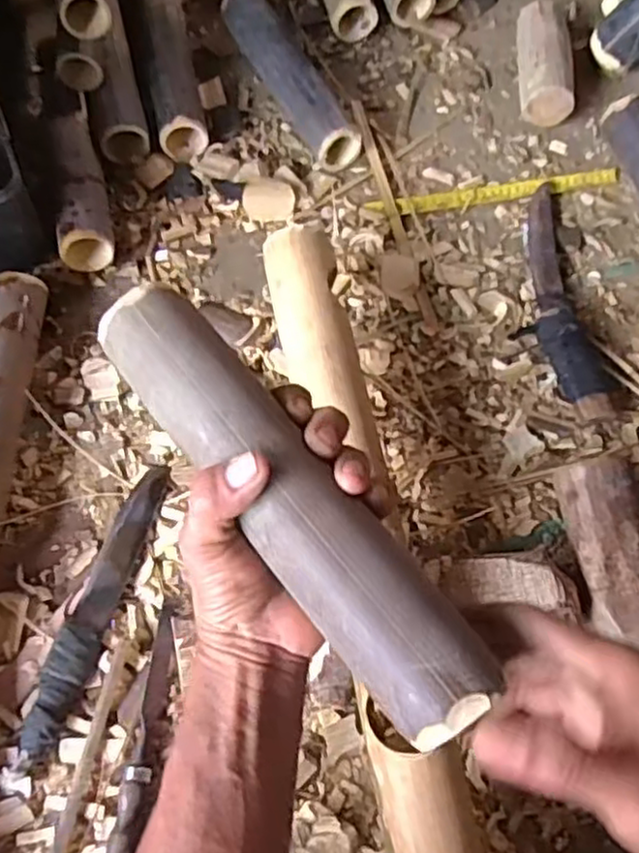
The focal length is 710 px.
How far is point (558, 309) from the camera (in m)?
0.727
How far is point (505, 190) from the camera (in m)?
0.814
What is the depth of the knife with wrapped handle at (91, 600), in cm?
61.8
